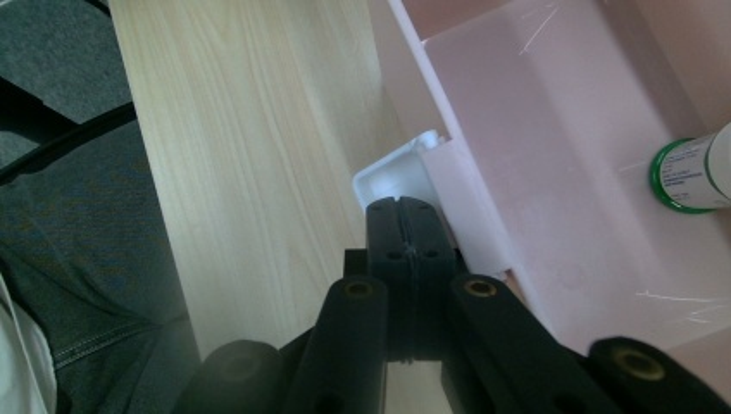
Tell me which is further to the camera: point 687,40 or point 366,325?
point 687,40

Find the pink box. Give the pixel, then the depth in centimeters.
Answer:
(518, 137), 20.7 centimeters

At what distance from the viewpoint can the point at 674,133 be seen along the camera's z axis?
0.648ft

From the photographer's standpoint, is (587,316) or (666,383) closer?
(666,383)

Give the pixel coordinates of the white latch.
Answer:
(392, 173)

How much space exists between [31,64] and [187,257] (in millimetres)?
1207

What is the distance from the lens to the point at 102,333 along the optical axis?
1.009 feet

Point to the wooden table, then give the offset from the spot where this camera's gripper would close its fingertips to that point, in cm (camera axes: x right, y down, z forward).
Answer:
(240, 156), offset (-8.4, -3.7, 11.5)

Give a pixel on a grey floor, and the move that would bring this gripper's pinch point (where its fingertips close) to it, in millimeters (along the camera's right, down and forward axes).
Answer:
(52, 59), offset (-860, -407, 902)

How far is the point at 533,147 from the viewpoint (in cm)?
20.6

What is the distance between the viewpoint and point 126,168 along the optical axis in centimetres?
31.3

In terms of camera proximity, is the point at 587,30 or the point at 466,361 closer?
the point at 466,361

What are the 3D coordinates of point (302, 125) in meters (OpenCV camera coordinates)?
(-0.037, -0.049, 0.225)

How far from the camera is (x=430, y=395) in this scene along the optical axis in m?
0.203

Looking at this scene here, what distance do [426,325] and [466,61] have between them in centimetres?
17.6

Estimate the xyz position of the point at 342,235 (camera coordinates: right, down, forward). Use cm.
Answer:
(-1.3, 1.7, 21.6)

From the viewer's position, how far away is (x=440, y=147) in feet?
0.272

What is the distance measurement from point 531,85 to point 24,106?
0.531m

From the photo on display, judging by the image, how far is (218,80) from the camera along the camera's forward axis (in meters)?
0.234

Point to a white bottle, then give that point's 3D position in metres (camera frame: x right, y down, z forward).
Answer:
(695, 173), at (0.155, -0.015, 0.174)

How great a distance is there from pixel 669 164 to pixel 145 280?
0.378 meters

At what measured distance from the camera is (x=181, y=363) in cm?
32.0
